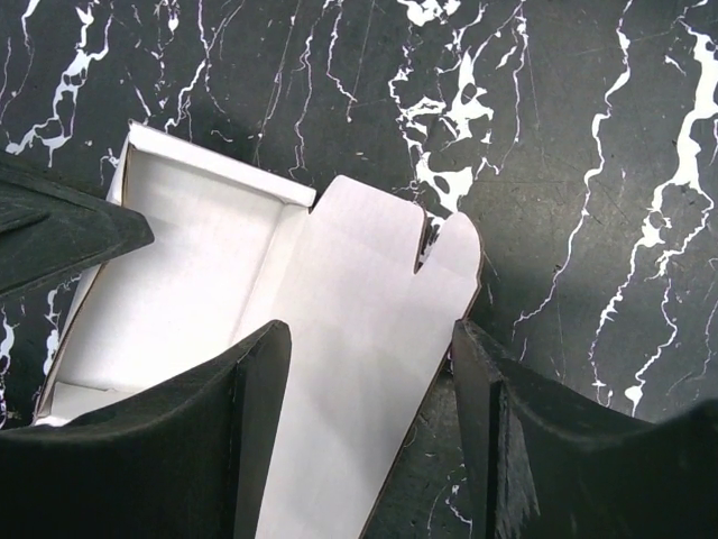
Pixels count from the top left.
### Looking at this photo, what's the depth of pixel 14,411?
306 millimetres.

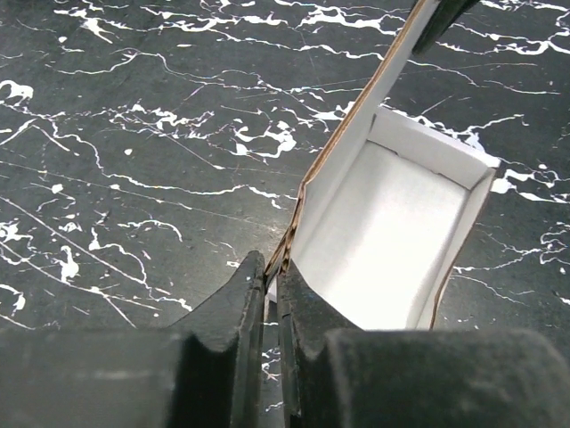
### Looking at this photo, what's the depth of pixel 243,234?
227 millimetres.

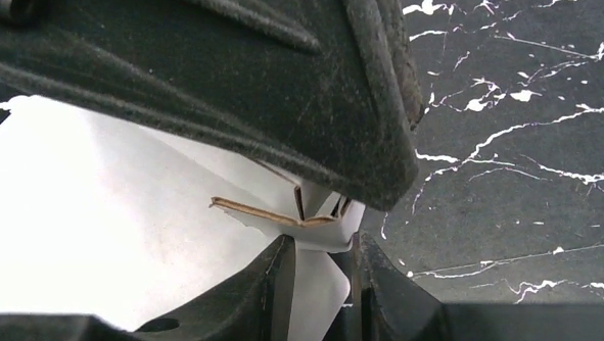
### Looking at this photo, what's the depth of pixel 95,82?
73 millimetres.

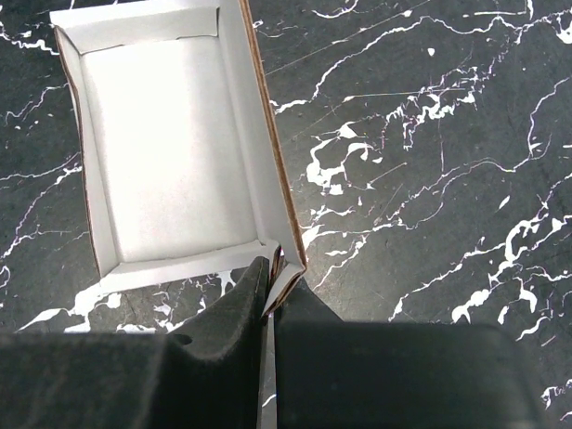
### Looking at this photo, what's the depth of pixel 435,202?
238 millimetres.

